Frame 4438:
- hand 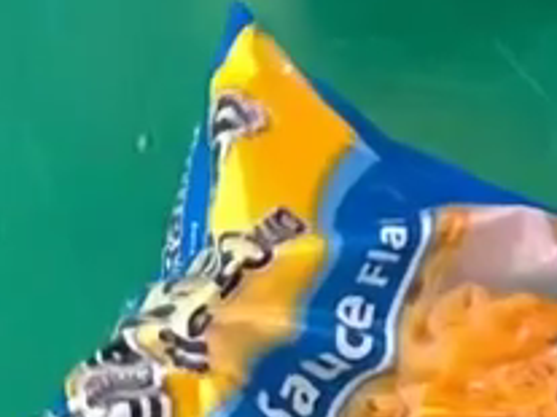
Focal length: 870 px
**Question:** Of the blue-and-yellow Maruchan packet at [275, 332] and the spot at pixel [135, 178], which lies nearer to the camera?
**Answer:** The blue-and-yellow Maruchan packet at [275, 332] is the nearer one.

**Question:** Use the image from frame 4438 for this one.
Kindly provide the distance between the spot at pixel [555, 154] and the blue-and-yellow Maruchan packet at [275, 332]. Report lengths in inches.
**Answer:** That's roughly 3.6 in.

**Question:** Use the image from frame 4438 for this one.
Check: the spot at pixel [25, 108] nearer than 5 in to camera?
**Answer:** No.

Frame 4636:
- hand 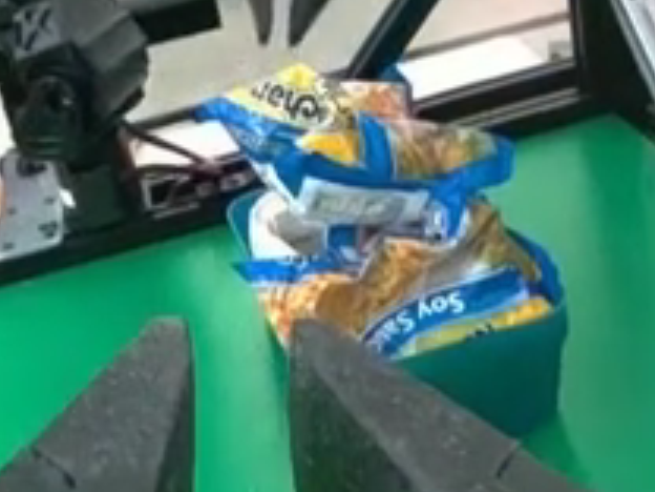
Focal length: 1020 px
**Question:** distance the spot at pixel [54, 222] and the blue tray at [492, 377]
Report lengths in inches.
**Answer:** Roughly 14.5 in in a straight line.

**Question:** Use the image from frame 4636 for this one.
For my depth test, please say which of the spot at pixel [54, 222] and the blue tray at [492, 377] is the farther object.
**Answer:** The spot at pixel [54, 222] is deeper.

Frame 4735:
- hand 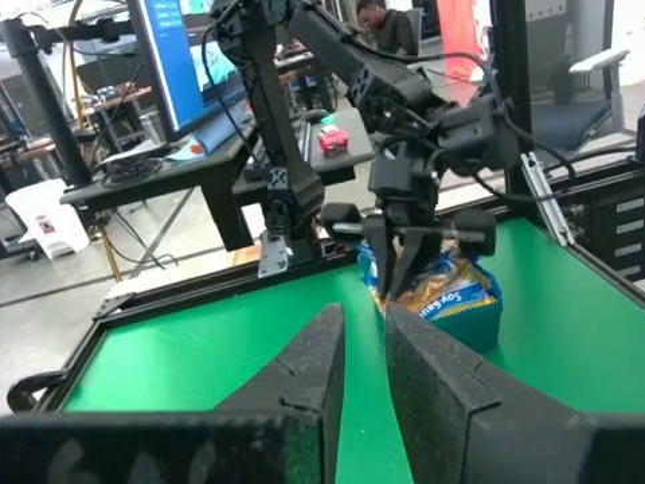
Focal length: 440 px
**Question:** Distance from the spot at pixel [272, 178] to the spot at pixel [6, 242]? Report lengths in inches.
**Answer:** Roughly 175.8 in in a straight line.

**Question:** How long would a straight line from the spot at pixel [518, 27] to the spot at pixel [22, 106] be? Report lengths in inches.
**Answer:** My estimate is 208.2 in.

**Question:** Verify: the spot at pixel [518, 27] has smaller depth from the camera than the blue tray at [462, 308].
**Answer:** No.

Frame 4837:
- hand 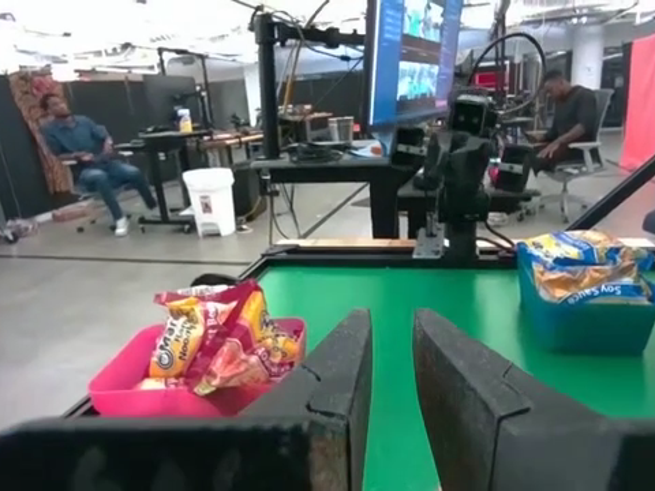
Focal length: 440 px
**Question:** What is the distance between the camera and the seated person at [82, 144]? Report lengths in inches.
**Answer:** Roughly 181.1 in from the viewpoint.

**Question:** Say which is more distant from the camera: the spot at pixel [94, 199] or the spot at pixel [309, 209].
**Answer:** I think the spot at pixel [94, 199].

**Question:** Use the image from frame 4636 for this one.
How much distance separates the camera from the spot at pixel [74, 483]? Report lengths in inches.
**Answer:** 2.7 in or so.

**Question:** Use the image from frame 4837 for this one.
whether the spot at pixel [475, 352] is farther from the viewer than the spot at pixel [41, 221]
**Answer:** No.

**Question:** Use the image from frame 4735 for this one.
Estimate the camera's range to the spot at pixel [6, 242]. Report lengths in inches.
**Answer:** 159.6 in, roughly.

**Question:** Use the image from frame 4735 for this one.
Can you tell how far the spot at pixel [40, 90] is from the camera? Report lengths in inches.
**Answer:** That's 40.8 in.

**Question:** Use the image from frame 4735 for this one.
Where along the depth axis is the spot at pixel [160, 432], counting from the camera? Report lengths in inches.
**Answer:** Looks like 1.4 in.

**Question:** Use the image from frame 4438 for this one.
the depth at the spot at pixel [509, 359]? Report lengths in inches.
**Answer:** 5.8 in from the camera.

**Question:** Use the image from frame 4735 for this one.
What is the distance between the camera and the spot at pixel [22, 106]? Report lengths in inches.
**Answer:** I'd estimate 176.9 in.

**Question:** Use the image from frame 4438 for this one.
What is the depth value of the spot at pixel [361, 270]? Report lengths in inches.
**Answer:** The spot at pixel [361, 270] sits about 5.8 in away.

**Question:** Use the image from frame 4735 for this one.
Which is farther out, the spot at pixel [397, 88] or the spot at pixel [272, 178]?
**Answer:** Looks like the spot at pixel [272, 178].

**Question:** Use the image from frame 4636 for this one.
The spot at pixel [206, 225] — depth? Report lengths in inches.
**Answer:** The camera is 28.0 in from the spot at pixel [206, 225].

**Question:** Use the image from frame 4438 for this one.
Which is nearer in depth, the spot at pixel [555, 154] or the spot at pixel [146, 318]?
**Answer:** The spot at pixel [146, 318] is in front.

